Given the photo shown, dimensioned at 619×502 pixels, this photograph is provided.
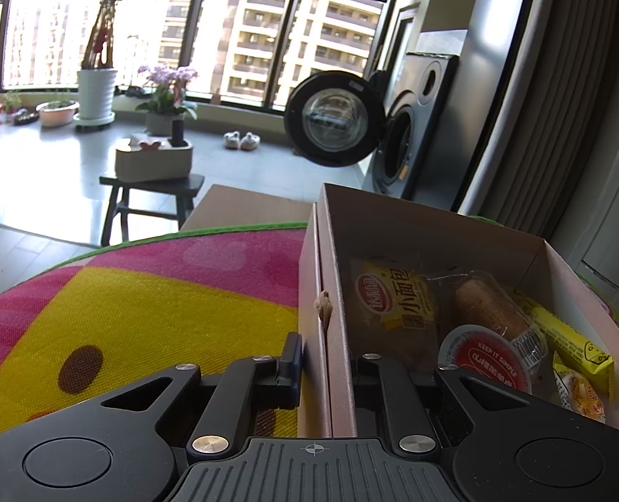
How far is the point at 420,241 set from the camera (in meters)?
0.24

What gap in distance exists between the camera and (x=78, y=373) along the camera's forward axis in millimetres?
139

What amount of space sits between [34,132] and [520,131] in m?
2.69

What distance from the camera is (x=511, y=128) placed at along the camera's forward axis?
72.1 centimetres

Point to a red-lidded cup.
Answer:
(486,357)

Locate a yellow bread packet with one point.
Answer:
(401, 299)

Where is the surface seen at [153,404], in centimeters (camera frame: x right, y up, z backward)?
(-3.6, -3.4, -6.9)

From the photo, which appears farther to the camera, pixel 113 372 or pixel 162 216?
pixel 162 216

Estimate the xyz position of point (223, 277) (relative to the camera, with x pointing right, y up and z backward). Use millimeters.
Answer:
(-56, -17, -222)

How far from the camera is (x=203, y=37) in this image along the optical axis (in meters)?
2.23

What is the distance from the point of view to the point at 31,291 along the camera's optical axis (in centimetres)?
17.4

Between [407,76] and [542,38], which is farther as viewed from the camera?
[407,76]

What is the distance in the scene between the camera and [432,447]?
5.7cm

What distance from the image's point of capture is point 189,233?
0.27 meters

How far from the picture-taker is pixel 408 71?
4.667 ft

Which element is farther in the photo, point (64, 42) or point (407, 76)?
point (64, 42)

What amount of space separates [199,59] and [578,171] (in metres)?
2.57

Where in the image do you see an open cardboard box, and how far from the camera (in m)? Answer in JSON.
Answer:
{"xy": [429, 231], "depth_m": 0.237}

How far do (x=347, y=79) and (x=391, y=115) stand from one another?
0.29 metres

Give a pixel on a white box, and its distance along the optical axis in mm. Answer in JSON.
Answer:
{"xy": [154, 168], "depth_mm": 936}

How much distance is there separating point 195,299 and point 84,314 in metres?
0.07
